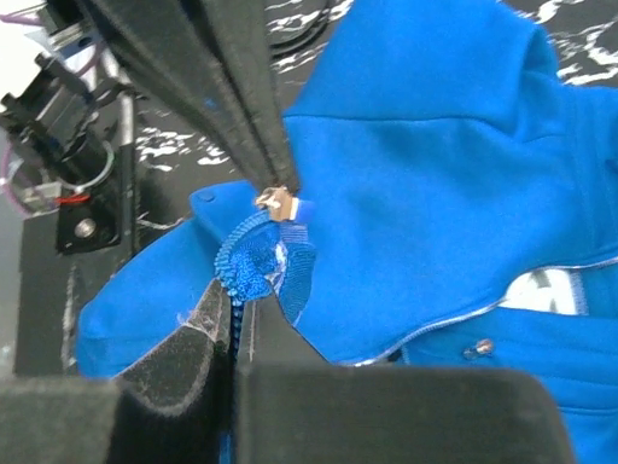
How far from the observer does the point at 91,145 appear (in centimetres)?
50.7

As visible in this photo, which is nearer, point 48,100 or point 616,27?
point 48,100

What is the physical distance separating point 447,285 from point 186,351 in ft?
1.09

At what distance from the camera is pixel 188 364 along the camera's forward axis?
8.3cm

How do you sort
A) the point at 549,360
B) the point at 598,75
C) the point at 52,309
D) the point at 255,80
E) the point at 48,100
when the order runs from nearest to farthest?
the point at 255,80 → the point at 549,360 → the point at 48,100 → the point at 52,309 → the point at 598,75

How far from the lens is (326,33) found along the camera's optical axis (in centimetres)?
61.3

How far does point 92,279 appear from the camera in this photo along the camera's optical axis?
50.5cm

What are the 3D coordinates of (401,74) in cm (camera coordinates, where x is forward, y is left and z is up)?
(47.9, -8.2, 14.2)

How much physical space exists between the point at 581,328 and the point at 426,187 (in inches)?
6.21

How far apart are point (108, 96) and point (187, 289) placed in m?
0.30

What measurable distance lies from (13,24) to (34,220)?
13.69 inches

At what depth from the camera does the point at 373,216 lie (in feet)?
1.50

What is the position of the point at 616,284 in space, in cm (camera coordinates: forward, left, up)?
(41.5, -23.3, -4.0)

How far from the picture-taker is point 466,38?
18.61 inches

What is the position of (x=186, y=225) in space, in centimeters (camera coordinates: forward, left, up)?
(48.1, 11.5, 0.6)

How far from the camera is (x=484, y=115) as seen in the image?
44.6cm

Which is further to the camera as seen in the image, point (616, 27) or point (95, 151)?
point (616, 27)

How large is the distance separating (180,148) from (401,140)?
24.3 centimetres

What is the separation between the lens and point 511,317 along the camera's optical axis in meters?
0.39

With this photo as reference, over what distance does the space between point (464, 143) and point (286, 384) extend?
0.44 m

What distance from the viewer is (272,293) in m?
0.13

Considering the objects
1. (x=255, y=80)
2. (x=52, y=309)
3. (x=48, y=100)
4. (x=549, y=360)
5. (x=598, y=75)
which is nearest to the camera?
(x=255, y=80)

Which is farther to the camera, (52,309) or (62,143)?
(52,309)
